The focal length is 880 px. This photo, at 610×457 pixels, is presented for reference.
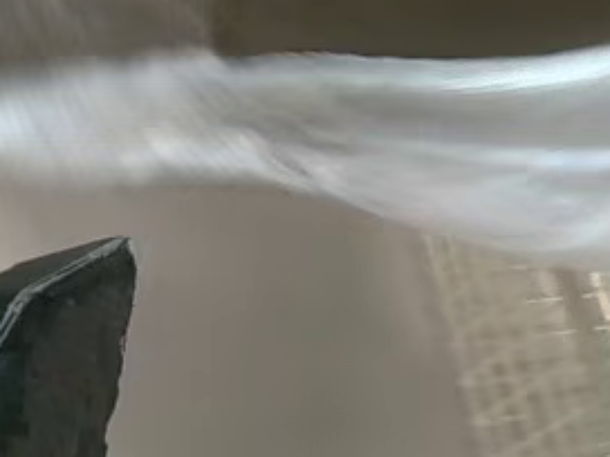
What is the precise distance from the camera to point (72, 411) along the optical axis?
0.086 metres

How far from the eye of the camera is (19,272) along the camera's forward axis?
0.281ft

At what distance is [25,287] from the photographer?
0.264 ft

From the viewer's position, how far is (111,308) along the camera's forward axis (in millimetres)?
98
